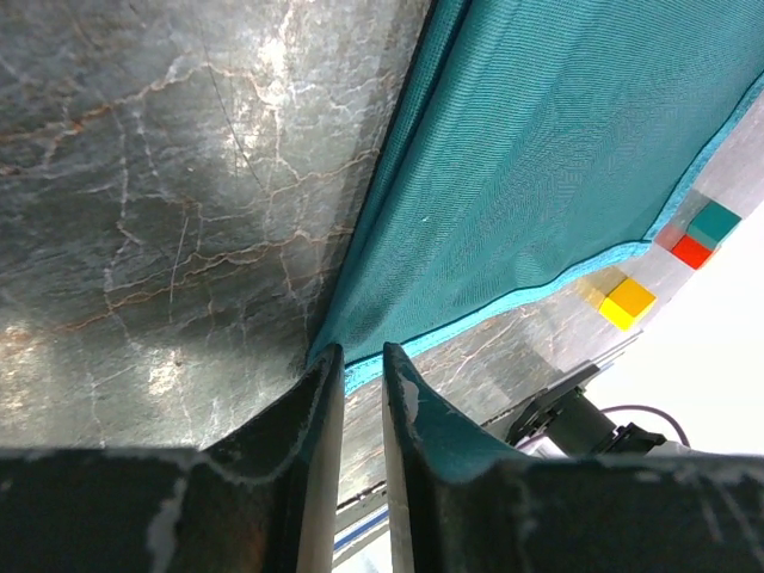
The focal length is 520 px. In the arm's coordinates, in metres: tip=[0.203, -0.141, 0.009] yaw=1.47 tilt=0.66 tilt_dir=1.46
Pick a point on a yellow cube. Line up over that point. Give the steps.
Yellow cube: pixel (627, 305)
Spot straight below the gripper: (350, 342)
Offset right in the image ≈ 0.246 m
Offset up in the image ≈ -0.177 m (as if seen from straight overhead; perspective puts the point's pixel above the landing spot)
Image right, in the arm's axes = (cos(yaw), sin(yaw)) = (cos(1.47), sin(1.47)) = (0.101, 0.995)
Image up, in the arm's axes = (-sin(yaw), cos(yaw)) = (-0.995, 0.101)
Move = offset right × image right + offset up × image up = 0.246 × (0.101, 0.995) + (-0.177) × (-0.995, 0.101) = (0.201, 0.227) m
Target = tip + move = (0.203, -0.141) + (0.201, 0.227) = (0.404, 0.086) m
Distance to move = √(0.201² + 0.227²) = 0.303 m
Lined up before moving (within 0.02 m)? 0.303 ≥ 0.02, so no
